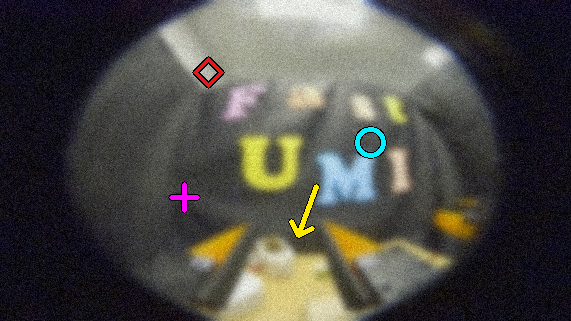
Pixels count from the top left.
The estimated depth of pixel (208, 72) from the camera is 177.4 cm.
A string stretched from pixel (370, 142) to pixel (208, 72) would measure 271.8 cm.
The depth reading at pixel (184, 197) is 66.2 cm.
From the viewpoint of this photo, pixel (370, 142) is 70.2 cm away.
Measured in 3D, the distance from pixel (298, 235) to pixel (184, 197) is 67.9 cm.
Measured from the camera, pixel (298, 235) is 60.4 cm away.
